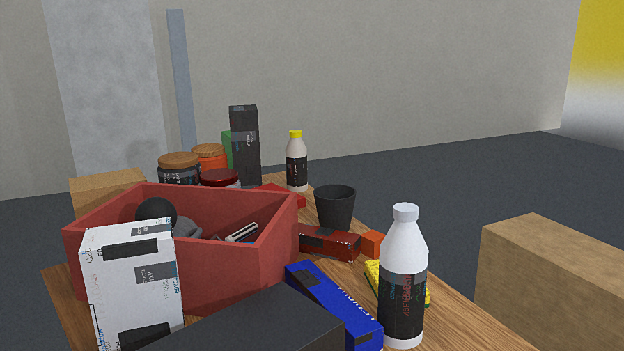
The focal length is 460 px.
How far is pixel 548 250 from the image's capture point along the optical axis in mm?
1668

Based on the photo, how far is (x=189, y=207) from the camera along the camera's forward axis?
2.698 feet

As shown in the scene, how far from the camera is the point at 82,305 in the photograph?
68.4 centimetres

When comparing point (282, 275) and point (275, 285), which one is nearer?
point (275, 285)

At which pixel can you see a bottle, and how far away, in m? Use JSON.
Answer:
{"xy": [402, 279], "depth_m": 0.548}

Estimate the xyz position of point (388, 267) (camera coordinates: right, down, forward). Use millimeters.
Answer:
(93, 112, 554)

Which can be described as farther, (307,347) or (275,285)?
(275,285)

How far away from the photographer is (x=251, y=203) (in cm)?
79.1

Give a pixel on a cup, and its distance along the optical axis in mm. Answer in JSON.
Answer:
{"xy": [335, 208], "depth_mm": 859}

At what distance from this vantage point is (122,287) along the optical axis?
0.518 metres

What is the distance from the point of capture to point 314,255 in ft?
2.658

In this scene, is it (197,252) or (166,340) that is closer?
(166,340)

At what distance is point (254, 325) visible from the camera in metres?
0.523

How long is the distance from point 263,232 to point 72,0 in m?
1.690

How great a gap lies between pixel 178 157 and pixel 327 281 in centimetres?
41.1

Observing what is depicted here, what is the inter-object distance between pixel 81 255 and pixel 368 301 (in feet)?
1.296

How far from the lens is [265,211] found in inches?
31.09

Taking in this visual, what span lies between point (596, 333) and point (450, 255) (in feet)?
3.827

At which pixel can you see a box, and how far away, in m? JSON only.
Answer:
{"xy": [131, 283], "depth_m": 0.519}

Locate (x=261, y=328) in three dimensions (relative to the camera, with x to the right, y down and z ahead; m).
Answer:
(-0.057, 0.174, 0.518)
